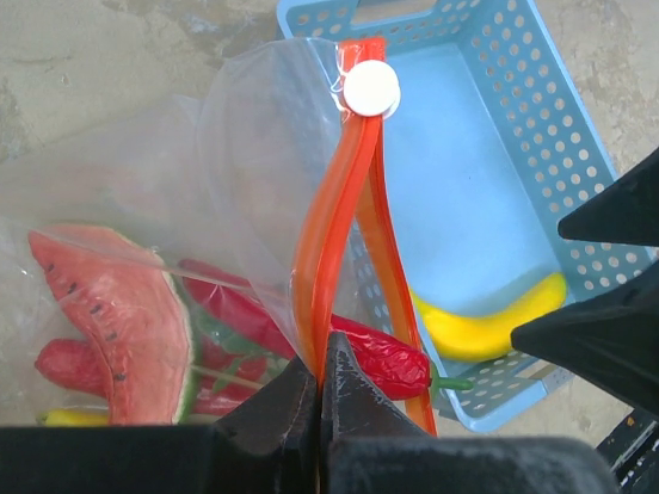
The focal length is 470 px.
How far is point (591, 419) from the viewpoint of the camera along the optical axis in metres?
0.388

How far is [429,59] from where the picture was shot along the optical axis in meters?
0.419

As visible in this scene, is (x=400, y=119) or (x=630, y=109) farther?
(x=630, y=109)

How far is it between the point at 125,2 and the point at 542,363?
1.335 ft

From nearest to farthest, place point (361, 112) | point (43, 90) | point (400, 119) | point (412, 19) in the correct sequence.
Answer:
point (361, 112), point (43, 90), point (412, 19), point (400, 119)

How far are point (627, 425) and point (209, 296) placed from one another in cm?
39.0

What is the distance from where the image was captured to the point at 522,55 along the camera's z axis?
0.375m

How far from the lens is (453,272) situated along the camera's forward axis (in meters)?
0.375

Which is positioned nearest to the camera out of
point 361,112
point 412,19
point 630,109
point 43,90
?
point 361,112

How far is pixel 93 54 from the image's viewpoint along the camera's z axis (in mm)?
334

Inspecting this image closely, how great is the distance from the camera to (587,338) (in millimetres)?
201

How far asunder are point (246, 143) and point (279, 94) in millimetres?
41

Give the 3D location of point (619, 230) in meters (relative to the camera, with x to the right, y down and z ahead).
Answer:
(0.174, -0.010, 0.270)

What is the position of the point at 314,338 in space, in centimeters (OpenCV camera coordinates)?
(-0.4, 2.2, 11.3)

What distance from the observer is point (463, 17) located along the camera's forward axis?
39.7cm

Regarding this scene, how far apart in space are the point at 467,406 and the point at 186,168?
0.249m

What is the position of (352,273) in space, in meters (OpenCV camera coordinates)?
(0.016, 0.019, 0.321)

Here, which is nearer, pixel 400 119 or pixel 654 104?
pixel 400 119

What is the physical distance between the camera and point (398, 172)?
382 mm

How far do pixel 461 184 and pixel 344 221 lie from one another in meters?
0.307

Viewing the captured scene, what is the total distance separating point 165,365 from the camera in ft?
0.792

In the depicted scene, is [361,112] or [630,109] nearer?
[361,112]

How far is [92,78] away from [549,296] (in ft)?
1.238
